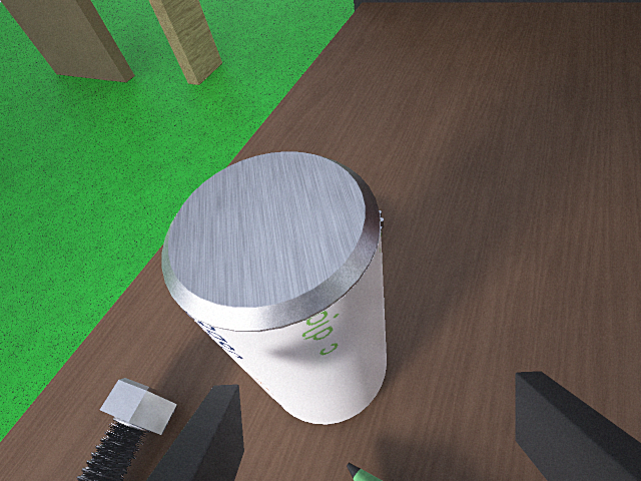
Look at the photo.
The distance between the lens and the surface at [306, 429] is 18.0 centimetres.
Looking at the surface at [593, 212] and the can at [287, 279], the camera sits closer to the can at [287, 279].
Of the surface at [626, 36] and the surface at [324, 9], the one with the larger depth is the surface at [324, 9].
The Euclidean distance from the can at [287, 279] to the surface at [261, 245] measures 1.4 centimetres.
